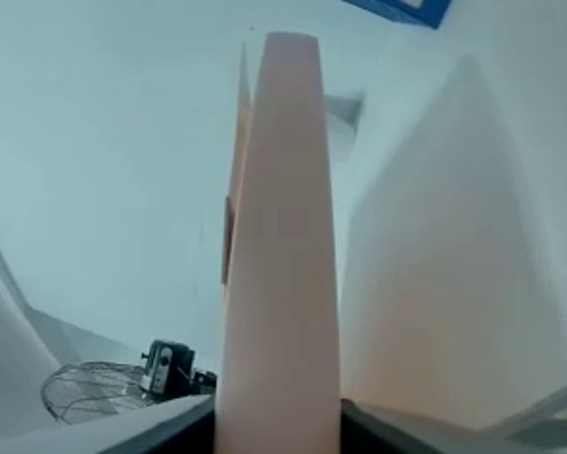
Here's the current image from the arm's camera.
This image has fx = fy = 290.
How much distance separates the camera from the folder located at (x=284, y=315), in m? 0.096 meters
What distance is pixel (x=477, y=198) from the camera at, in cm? 17.5 centimeters
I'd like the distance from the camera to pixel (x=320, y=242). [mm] 109 millimeters
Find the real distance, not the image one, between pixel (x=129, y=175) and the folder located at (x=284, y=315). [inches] 32.5 inches
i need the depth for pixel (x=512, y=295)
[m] 0.126 meters
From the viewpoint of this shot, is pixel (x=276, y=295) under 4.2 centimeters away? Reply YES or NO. NO
